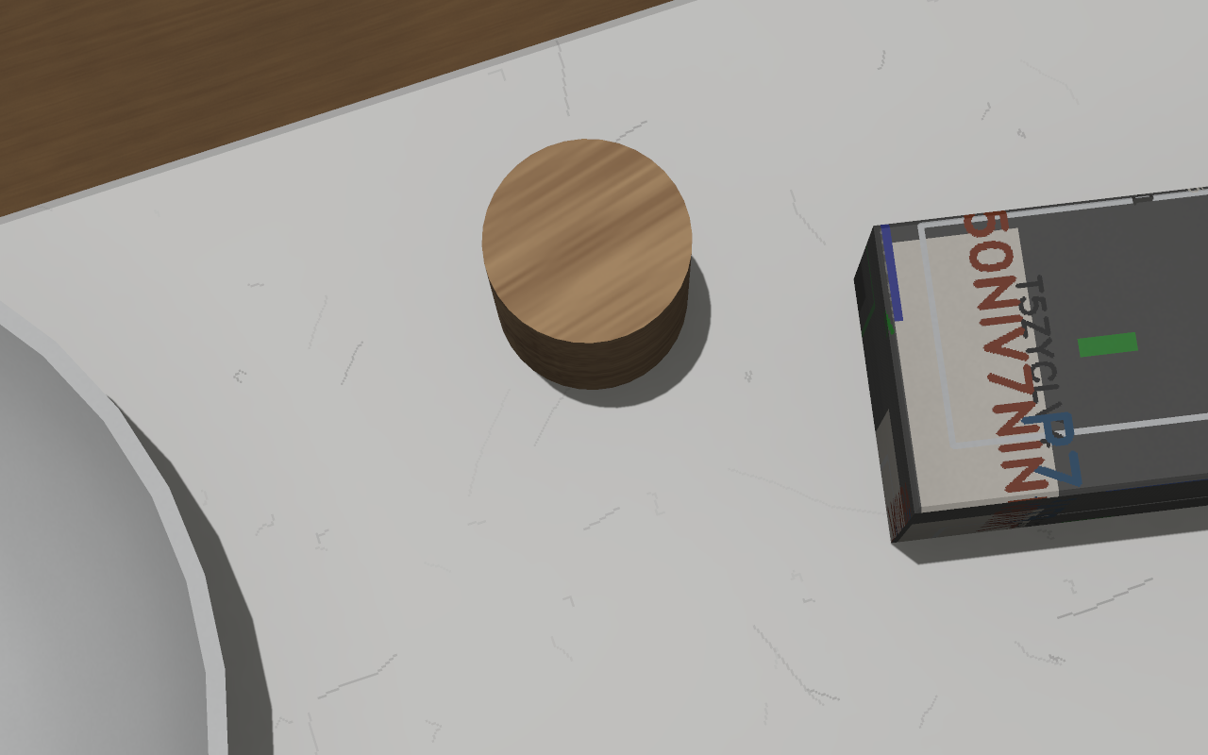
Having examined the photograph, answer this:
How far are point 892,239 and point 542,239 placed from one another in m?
0.055

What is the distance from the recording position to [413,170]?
1.369 feet

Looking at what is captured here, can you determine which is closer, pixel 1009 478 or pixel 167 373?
pixel 1009 478

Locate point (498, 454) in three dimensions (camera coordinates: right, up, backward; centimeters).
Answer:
(-1.8, -1.3, -40.7)

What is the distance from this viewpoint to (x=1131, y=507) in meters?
0.393

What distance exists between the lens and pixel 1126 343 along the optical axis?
37.1cm

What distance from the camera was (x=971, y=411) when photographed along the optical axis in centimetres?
37.0

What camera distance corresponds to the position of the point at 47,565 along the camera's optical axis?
1.292 feet

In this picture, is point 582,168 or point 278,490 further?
point 278,490

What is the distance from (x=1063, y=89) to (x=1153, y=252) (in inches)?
2.13

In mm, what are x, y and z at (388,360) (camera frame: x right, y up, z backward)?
(-37, 3, -411)

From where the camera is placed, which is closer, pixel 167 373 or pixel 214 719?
pixel 214 719

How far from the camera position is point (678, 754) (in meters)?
0.397

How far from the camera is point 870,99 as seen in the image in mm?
419

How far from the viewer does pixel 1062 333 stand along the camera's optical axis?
37.2cm

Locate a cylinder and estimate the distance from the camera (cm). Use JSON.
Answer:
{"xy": [589, 262], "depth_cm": 37.4}

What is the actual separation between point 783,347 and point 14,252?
0.134m

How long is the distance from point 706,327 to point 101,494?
10.5 centimetres
